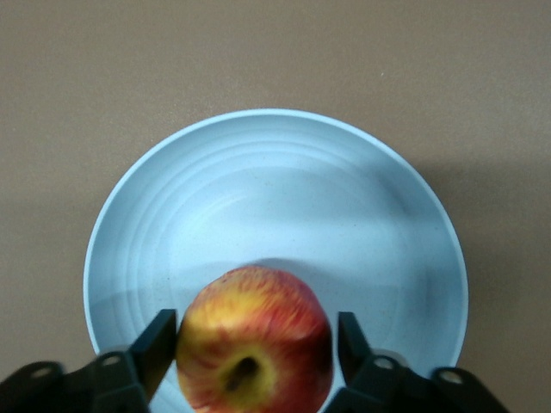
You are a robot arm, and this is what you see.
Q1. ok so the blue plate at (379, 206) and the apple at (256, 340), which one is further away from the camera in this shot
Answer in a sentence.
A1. That's the blue plate.

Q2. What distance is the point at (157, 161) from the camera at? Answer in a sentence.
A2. It's 17.1 cm away.

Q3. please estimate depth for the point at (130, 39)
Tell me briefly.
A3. 18.6 cm or so.

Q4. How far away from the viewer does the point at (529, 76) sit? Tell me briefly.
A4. 17.4 cm or so.

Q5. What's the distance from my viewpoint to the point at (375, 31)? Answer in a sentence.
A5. It's about 17.7 cm away.

